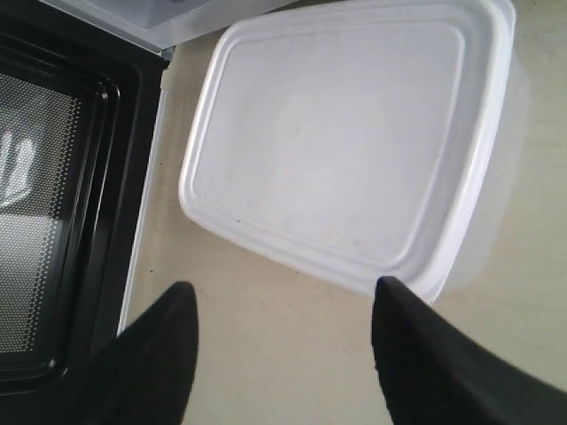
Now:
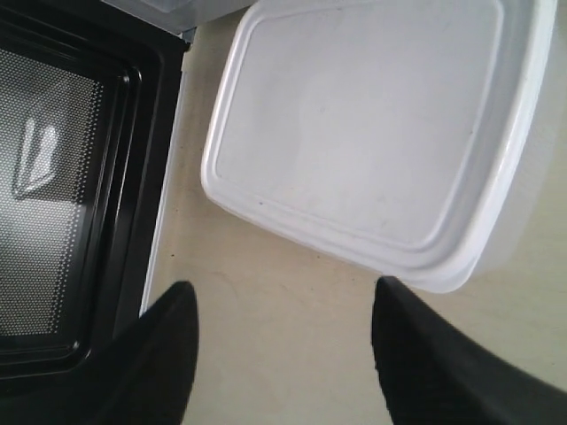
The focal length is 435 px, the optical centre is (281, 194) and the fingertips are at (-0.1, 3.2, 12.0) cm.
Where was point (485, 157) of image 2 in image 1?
[450, 180]
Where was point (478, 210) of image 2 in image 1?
[445, 230]
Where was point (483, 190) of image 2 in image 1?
[449, 211]
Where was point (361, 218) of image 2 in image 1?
[335, 236]
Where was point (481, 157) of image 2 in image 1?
[447, 179]
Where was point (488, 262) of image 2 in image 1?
[459, 279]
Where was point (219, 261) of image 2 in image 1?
[198, 278]
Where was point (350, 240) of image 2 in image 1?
[325, 257]
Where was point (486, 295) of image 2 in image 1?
[458, 310]
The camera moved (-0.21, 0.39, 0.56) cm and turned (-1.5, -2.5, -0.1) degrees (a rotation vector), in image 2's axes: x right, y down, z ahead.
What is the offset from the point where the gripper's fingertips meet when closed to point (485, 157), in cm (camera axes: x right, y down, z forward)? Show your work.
Same point in image 1: (450, 180)
Lens distortion: small, but the shift is too small to rely on once the turn is undone
Estimated depth: about 16.6 cm
Right of the camera = (x - centre x) * depth / focal length = (485 - 281) * 16.6 / 435 = 7.8 cm
Down from the camera = (y - centre y) * depth / focal length = (157 - 194) * 16.6 / 435 = -1.4 cm
Offset = (right, down, depth) - fingertips = (7.8, -1.4, 16.6) - (-0.1, 3.2, 12.0) = (7.9, -4.6, 4.6) cm
Would the fingertips close on that exact spot? no
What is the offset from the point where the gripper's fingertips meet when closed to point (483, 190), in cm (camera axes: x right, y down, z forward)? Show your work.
Same point in image 1: (449, 211)
Lens distortion: small
Without the rotation = (449, 211) rotated by (1.5, 2.5, 0.1) degrees = (471, 200)
Parallax in x = 471 - 483 = -12 px
Pixels from centre = 471 - 281 = 190 px
Depth = (focal length * move right - pixels from centre * move ahead) / parallax = (435 * (-0.21) - 190 * 0.56) / (-12) = (-91.35 - 106.4) / (-12) = -197.75 / (-12) = 16.5 cm
Right of the camera = (x - centre x) * depth / focal length = (483 - 281) * 16.5 / 435 = 7.7 cm
Down from the camera = (y - centre y) * depth / focal length = (190 - 194) * 16.5 / 435 = -0.2 cm
Offset = (right, down, depth) - fingertips = (7.7, -0.2, 16.5) - (-0.1, 3.2, 12.0) = (7.8, -3.4, 4.5) cm
Would the fingertips close on that exact spot? no
